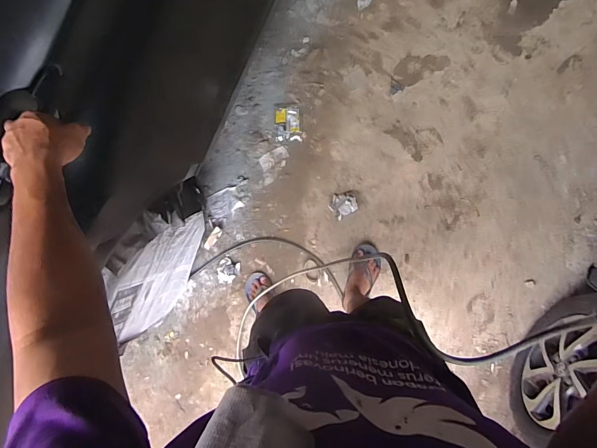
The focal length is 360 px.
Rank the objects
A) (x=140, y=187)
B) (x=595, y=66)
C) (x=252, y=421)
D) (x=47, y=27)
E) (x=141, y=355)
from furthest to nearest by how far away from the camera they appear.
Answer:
1. (x=141, y=355)
2. (x=595, y=66)
3. (x=140, y=187)
4. (x=47, y=27)
5. (x=252, y=421)

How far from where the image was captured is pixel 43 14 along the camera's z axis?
22.94 inches

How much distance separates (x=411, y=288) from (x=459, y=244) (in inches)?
10.41

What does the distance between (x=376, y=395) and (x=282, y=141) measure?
1342 millimetres

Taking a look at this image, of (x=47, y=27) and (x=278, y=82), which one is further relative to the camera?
(x=278, y=82)

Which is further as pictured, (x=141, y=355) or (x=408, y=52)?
(x=141, y=355)

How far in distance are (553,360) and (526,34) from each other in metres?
1.239

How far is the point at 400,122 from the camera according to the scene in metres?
1.461

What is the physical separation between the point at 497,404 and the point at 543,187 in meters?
0.886

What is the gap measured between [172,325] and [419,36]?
1658 mm

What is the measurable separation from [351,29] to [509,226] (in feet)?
3.398

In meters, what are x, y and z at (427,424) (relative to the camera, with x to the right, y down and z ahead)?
(0.105, 0.164, 0.294)

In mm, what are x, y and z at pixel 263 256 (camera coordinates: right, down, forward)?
(-157, 142, 1595)

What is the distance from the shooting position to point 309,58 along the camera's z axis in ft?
5.067

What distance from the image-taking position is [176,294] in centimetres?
156.0

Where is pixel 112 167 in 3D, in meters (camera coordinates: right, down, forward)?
(-0.443, -0.134, 0.858)

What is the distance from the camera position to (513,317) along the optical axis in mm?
1429

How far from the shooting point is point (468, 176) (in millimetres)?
1454

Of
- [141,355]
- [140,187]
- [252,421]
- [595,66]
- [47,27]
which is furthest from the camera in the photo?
[141,355]

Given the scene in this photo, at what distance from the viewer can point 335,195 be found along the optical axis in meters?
1.521

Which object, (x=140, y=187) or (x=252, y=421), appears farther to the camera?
(x=140, y=187)

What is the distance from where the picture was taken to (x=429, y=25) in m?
1.479

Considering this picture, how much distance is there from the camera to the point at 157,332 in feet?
5.546
